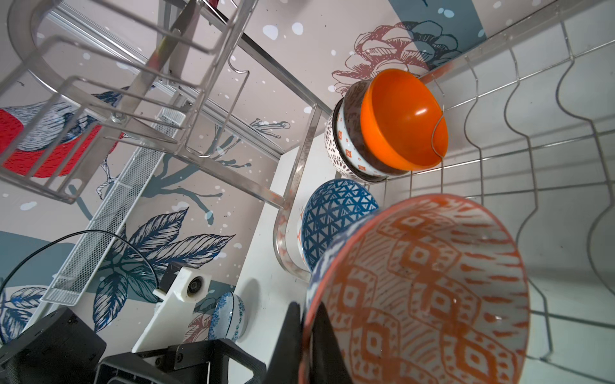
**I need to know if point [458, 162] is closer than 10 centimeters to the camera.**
No.

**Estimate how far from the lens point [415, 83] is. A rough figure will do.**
About 26 centimeters.

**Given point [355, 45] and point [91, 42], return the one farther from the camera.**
Point [91, 42].

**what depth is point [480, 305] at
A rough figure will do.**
About 12 centimeters.

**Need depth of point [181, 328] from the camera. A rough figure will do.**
About 24 centimeters.

